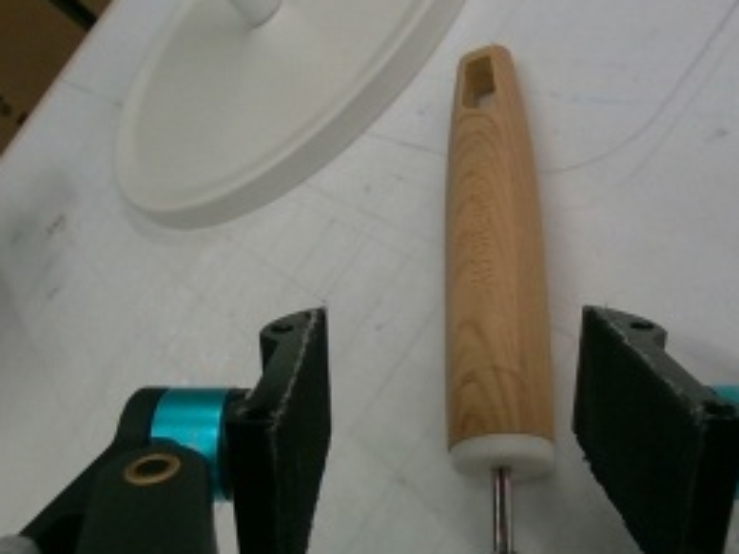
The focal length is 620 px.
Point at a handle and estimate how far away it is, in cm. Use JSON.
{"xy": [497, 312], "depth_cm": 13.1}
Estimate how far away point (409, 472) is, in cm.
14.4
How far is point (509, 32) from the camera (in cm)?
19.1
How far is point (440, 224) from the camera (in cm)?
17.2
